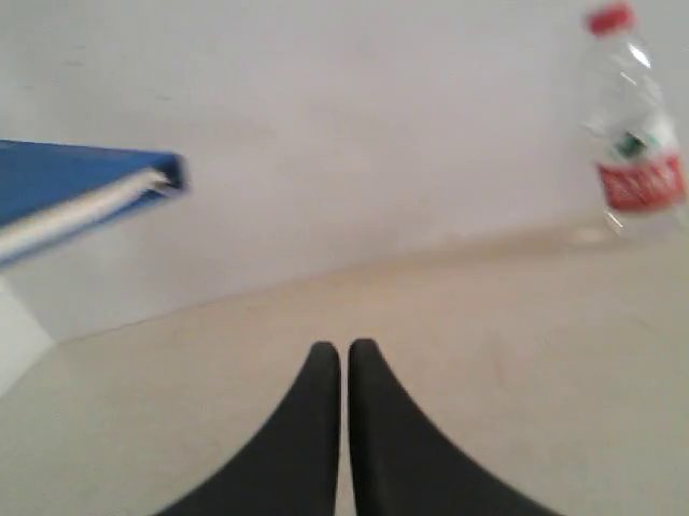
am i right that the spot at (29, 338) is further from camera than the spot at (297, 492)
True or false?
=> true
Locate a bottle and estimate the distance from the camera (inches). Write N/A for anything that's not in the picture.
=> (635, 129), 17.5 inches
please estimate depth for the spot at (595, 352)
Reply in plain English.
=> The camera is 16.0 inches from the spot at (595, 352).
